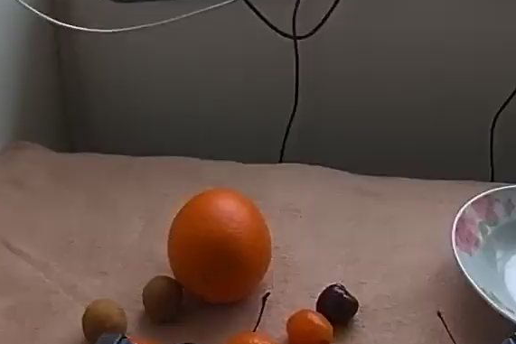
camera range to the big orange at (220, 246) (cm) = 31
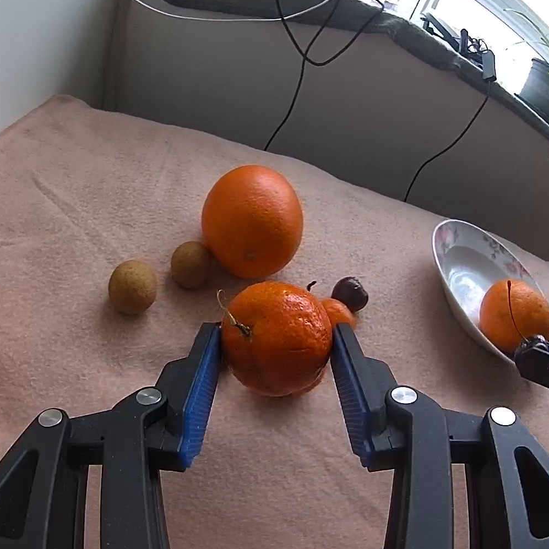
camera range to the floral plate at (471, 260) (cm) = 32
